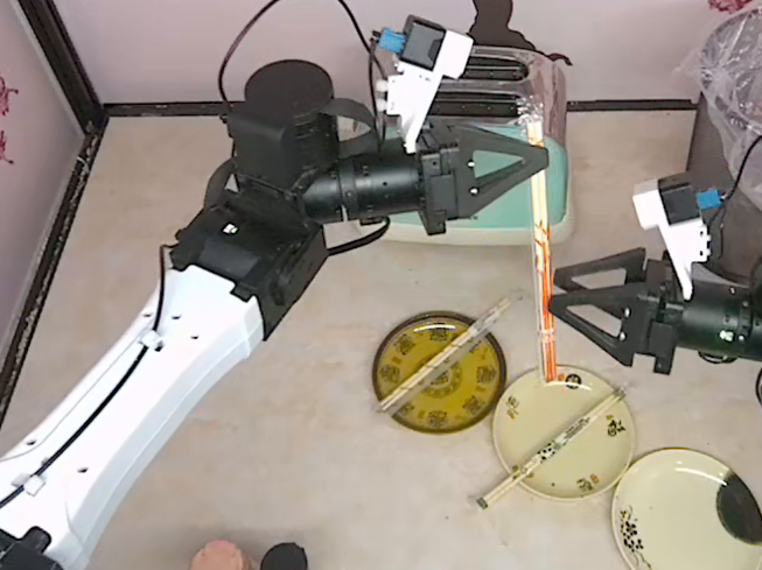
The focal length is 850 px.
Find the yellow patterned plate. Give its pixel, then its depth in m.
(466, 388), 0.953 m
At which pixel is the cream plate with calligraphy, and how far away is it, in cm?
(549, 405), 92.6 cm
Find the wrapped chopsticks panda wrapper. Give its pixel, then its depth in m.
(608, 402), 0.924 m
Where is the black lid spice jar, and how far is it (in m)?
(285, 564), 0.739 m
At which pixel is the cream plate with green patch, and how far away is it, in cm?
(687, 526), 85.9 cm
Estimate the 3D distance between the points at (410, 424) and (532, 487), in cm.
14.7
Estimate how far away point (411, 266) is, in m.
1.062
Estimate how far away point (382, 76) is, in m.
0.601
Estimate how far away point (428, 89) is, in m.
0.596
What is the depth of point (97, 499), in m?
0.446
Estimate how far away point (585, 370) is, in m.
0.957
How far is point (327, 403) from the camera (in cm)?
94.4
